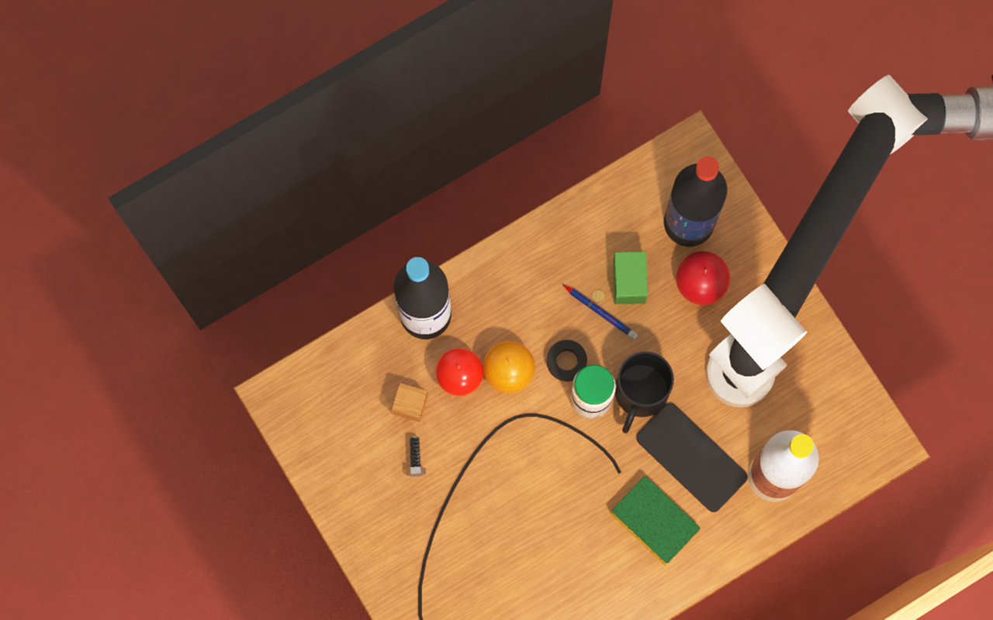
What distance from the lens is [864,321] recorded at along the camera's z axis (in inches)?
148.00

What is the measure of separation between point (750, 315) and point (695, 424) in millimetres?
433

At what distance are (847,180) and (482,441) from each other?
66.3 cm

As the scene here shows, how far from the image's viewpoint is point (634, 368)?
3.119 m

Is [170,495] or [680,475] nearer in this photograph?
[680,475]

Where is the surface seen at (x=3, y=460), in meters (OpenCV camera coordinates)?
(-0.861, 0.263, 3.714)

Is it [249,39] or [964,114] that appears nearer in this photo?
[964,114]

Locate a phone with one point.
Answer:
(692, 457)

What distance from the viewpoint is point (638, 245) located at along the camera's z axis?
316.1 centimetres

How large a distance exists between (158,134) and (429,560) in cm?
114.8

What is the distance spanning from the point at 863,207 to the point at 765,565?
0.667 metres

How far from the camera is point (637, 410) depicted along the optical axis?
305.5cm

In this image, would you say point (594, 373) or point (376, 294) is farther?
point (376, 294)

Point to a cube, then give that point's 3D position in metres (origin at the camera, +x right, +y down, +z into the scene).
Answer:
[410, 402], at (-0.125, 0.134, 3.071)

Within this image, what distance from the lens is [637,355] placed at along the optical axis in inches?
119.48

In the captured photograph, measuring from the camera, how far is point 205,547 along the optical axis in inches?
144.92

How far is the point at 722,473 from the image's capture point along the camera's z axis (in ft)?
10.110

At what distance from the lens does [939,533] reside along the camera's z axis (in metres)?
3.680

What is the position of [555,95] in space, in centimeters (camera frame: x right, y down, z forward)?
(10.3, -37.2, 368.9)
